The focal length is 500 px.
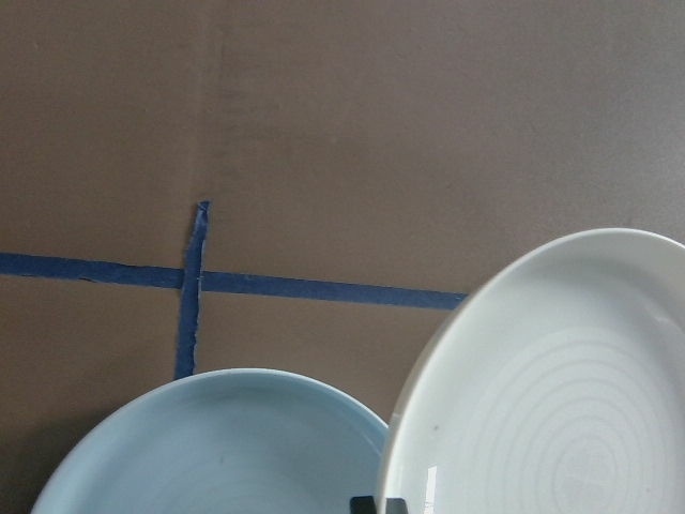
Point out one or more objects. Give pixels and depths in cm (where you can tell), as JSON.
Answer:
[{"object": "held plate", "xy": [557, 397]}, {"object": "blue plate", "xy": [215, 451], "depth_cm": 22.1}]

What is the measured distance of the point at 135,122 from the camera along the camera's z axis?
23.8cm

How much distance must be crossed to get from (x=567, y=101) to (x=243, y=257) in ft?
0.69

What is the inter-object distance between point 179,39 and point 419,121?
0.13 meters

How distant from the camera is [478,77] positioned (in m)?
0.28

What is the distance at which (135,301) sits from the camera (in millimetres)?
232

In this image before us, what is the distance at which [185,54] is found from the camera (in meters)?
0.24

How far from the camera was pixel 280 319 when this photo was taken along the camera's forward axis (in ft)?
0.81

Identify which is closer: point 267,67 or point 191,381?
point 191,381

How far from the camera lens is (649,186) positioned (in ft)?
1.01

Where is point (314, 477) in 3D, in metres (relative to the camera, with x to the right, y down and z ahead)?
(-0.013, 0.097, 0.231)

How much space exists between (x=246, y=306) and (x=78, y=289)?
0.07 m

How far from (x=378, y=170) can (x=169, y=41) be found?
0.12 metres

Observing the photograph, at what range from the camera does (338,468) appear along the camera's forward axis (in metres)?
0.23

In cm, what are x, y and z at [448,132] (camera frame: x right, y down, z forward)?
(5.9, -7.3, 27.7)

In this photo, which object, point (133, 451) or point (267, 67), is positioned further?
point (267, 67)

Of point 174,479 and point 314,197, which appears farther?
point 314,197

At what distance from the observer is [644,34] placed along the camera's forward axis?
1.040 ft
